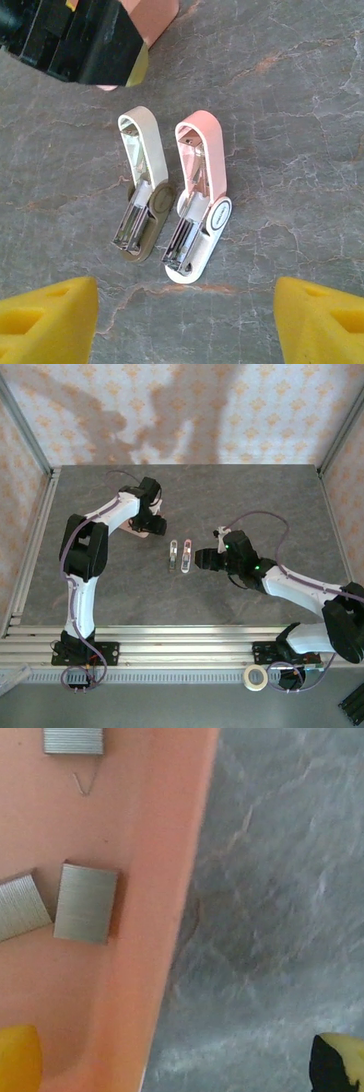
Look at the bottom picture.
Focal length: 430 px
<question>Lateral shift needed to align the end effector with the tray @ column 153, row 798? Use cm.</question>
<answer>left: 0.5</answer>
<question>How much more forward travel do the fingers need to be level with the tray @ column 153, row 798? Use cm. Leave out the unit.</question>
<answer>2.7</answer>
